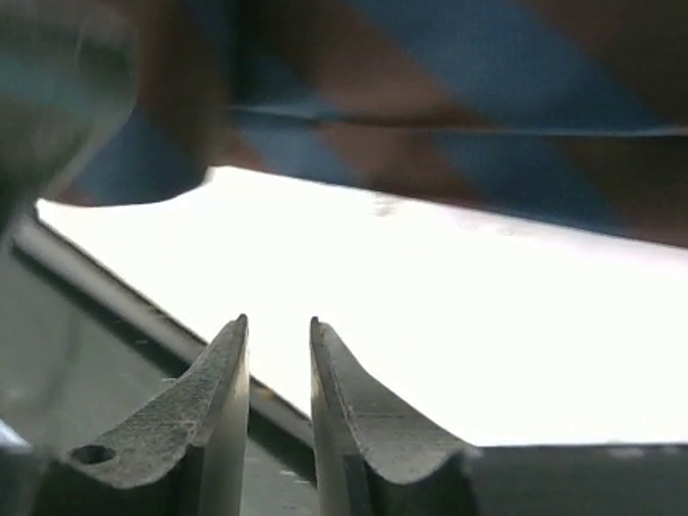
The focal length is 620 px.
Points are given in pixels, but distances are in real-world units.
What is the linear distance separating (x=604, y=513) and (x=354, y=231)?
13.2 centimetres

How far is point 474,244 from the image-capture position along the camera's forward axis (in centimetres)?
15.0

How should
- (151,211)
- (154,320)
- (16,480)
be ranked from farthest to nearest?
1. (154,320)
2. (151,211)
3. (16,480)

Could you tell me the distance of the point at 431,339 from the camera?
0.551ft

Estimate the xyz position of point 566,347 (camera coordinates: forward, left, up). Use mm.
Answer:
(152, -52, -21)

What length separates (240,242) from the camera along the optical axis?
18.3 cm

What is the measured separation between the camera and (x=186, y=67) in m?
0.115

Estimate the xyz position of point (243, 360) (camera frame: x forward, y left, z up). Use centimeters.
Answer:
(13.2, 2.2, -2.2)

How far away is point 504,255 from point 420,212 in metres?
0.022

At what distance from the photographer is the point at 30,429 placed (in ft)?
0.945

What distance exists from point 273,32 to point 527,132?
58mm

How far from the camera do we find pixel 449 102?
126mm

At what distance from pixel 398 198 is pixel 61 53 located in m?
0.097

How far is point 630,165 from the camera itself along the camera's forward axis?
121 millimetres

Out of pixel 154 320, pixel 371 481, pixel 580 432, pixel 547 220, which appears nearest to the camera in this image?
pixel 371 481

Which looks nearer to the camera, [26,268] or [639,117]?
[639,117]

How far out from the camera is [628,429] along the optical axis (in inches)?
6.06

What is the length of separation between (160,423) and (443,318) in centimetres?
9.4

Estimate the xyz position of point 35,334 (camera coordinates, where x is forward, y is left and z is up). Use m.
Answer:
(0.255, 0.133, -0.033)

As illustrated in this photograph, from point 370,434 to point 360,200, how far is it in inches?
3.34

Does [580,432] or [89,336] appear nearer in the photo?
[580,432]

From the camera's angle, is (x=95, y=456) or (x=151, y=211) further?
(x=151, y=211)

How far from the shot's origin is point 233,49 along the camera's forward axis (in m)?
0.133
